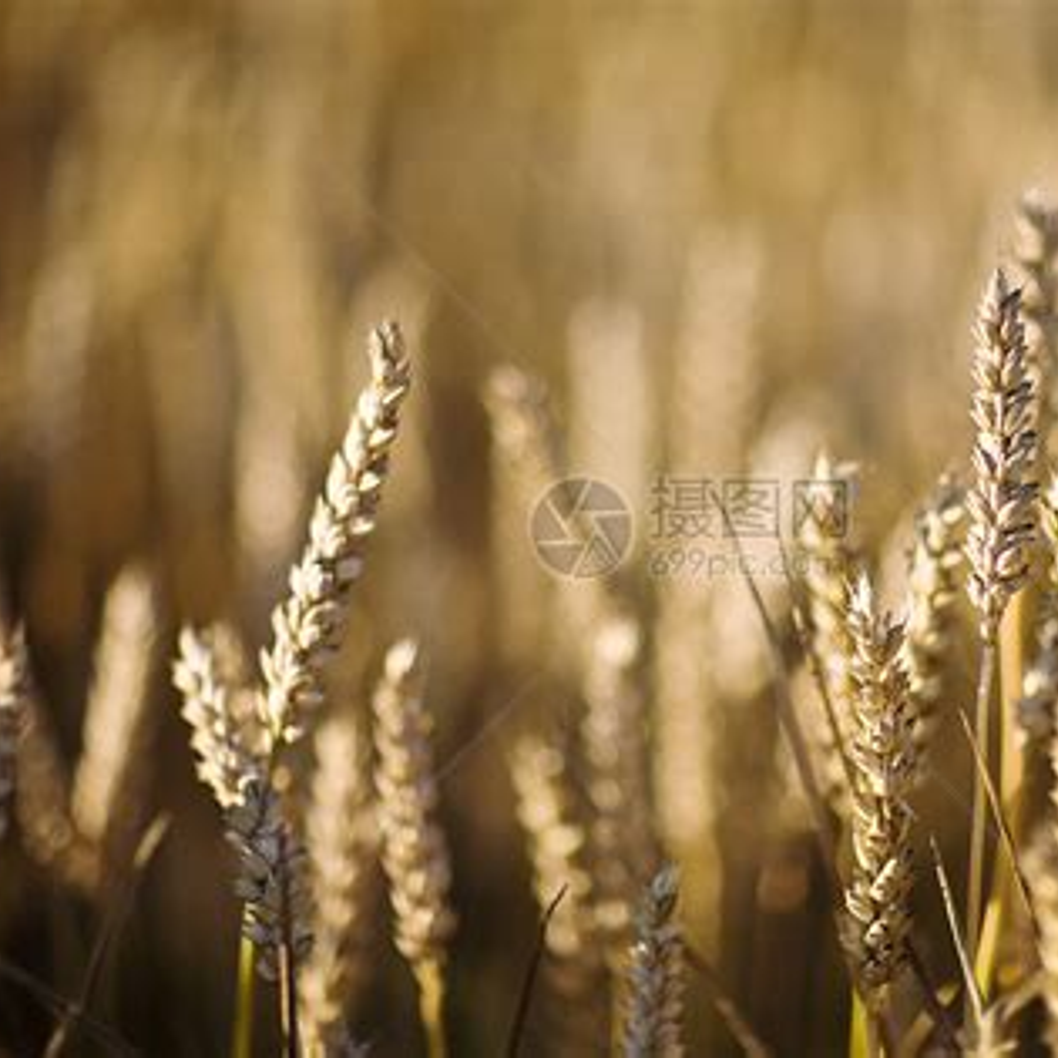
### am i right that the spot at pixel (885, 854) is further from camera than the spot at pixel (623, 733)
nope

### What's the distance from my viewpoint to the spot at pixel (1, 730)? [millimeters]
about 565 mm

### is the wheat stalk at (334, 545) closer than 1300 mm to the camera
yep

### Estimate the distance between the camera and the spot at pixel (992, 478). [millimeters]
about 524 mm

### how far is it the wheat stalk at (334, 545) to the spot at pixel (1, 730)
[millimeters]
about 97 mm

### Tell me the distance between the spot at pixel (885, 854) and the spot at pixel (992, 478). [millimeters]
about 81 mm

